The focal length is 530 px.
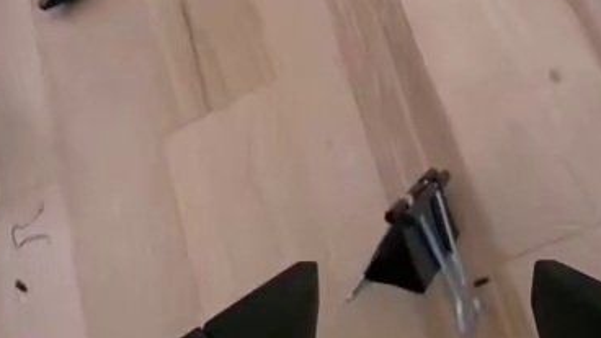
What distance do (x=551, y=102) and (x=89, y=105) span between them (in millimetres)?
164

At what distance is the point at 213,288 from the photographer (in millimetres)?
172

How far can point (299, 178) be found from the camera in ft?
0.545

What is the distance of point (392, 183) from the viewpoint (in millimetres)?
153

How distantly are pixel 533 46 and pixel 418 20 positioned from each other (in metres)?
0.035

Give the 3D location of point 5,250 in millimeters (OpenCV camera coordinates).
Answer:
(-110, 31, 214)

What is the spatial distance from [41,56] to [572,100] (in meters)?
0.199

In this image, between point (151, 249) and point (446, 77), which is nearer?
point (446, 77)

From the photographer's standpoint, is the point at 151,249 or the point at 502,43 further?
the point at 151,249

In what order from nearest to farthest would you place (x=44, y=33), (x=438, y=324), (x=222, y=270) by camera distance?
(x=438, y=324)
(x=222, y=270)
(x=44, y=33)

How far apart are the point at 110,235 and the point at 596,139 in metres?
0.160

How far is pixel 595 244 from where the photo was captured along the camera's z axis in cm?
12.6

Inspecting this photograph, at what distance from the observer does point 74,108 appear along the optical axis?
0.699 feet

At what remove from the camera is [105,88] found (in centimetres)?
20.8

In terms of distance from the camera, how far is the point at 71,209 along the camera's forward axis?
20.4 cm

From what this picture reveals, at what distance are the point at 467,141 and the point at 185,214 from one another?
0.313 feet

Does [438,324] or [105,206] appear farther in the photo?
[105,206]

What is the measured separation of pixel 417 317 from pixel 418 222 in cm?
2.7

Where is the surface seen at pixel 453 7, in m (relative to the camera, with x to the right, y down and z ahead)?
(0.046, -0.048, 0.155)

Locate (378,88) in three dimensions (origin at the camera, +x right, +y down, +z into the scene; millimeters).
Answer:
(24, -24, 160)

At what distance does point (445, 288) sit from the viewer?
0.460ft

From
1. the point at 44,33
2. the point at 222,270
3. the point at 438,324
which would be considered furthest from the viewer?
the point at 44,33

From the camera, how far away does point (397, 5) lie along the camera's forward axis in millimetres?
163
